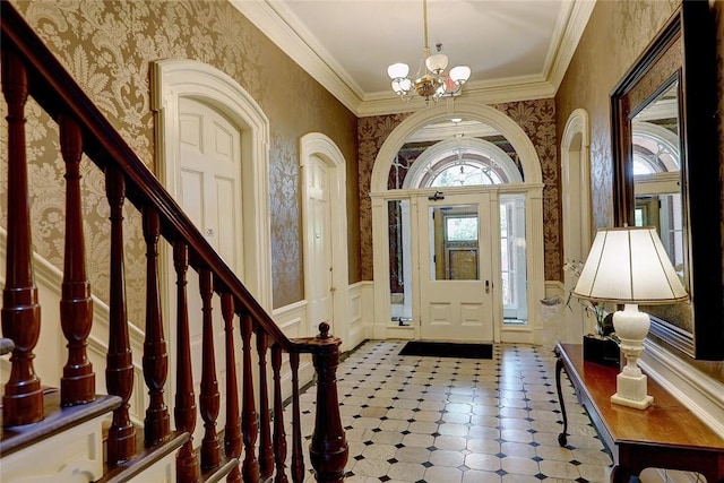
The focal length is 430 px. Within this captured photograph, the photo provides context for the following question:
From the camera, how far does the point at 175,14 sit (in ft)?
8.58

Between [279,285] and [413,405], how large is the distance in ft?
4.97

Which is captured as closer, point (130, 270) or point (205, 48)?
point (130, 270)

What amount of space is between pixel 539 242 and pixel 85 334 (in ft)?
17.3

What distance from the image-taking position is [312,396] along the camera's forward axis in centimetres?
384

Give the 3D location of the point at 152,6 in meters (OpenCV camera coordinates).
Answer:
(-1.18, -1.32, 2.43)

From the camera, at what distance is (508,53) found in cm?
464

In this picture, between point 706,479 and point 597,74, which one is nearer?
point 706,479

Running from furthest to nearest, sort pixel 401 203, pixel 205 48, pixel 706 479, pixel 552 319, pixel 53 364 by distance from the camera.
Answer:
1. pixel 401 203
2. pixel 552 319
3. pixel 205 48
4. pixel 53 364
5. pixel 706 479

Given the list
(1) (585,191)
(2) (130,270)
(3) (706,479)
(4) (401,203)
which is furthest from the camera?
(4) (401,203)

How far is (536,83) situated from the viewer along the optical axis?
533 centimetres

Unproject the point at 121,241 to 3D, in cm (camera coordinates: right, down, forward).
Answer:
(-62, 0, 112)

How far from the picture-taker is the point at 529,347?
17.5ft

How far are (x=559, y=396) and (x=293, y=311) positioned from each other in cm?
229

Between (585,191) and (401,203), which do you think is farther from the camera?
(401,203)

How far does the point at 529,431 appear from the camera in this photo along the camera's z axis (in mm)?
3006

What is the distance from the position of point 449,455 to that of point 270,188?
2.42 m

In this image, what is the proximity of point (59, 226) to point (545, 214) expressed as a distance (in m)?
5.06

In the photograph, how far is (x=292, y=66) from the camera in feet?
13.6

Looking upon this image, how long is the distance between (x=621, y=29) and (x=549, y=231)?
10.1 ft

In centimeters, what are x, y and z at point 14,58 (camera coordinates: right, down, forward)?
(-68, -36, 85)

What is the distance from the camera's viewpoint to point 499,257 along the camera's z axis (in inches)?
223

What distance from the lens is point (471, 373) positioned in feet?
14.3
